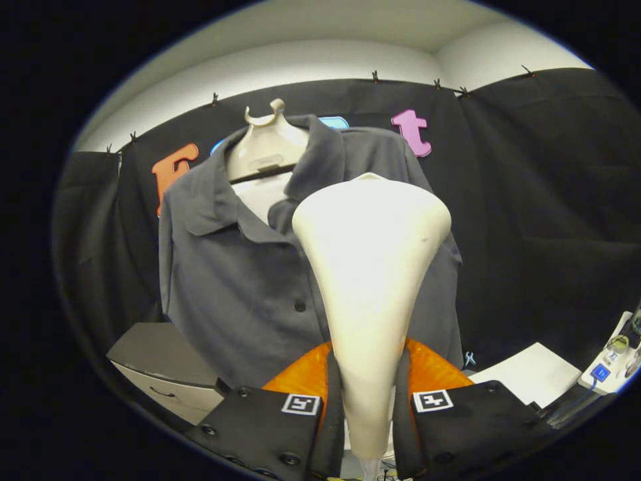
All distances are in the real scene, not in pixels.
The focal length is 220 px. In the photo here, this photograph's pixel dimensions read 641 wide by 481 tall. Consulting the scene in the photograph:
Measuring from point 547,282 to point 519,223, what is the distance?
386 millimetres

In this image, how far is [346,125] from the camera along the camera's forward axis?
861 mm

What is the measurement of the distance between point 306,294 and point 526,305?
122.2cm

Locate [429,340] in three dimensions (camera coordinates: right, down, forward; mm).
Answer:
(156, 173, 265)

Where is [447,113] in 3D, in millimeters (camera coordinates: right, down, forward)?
(656, -843, 878)

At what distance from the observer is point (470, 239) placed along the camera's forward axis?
3.314 feet

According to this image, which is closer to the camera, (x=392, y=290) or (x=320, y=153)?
(x=392, y=290)

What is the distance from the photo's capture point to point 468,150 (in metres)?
0.907

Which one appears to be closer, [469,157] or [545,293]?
[545,293]

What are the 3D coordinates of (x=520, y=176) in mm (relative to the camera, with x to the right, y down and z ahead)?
(919, -381, 669)

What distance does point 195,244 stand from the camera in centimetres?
27.7

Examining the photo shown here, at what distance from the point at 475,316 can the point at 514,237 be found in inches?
26.57

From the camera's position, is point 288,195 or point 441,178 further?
point 441,178

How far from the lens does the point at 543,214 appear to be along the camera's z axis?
1.955 ft

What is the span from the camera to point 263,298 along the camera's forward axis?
278mm

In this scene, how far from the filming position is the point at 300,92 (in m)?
0.835

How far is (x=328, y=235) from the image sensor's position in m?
0.117

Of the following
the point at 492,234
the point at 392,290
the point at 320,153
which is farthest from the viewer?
the point at 492,234

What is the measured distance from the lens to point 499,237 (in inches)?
34.19

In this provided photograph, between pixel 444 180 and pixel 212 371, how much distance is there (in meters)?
1.230

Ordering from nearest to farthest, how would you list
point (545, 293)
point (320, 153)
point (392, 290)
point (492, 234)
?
point (392, 290)
point (320, 153)
point (545, 293)
point (492, 234)

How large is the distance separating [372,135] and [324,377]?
1.098 feet

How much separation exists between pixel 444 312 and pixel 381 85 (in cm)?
119.8
